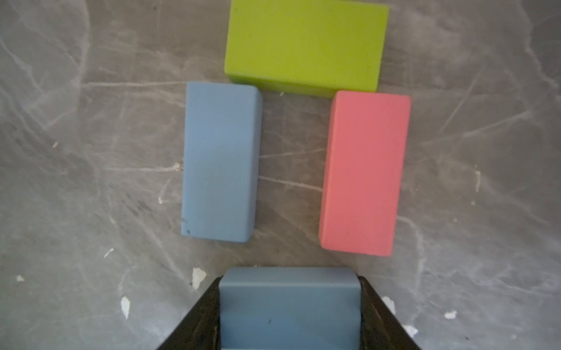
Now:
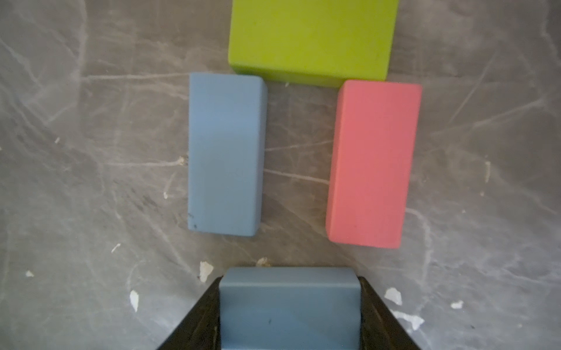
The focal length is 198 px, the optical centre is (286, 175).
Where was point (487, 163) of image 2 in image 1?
[477, 172]
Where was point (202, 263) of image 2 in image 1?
[194, 270]
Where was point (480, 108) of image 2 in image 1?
[469, 119]
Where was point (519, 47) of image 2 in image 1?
[505, 62]
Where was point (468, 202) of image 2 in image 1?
[460, 211]
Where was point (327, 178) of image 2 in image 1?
[320, 186]
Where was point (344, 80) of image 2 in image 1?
[337, 90]
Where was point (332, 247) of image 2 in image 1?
[325, 255]
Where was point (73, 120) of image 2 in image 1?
[72, 125]
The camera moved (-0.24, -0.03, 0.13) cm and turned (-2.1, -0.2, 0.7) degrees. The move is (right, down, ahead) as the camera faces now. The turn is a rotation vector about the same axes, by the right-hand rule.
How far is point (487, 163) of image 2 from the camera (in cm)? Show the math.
In image 1: (477, 172)
Lens distortion: small
With the camera's turn undone = (477, 172) rotated by (2.1, 0.2, -0.7) degrees = (479, 162)
Disparity in x = 479 - 487 = -8 px, too small to triangulate
Depth: about 8.6 cm
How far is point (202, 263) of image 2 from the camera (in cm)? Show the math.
In image 1: (194, 270)
Lens distortion: small, but non-square pixels can throw off triangulation
Depth: about 9.7 cm
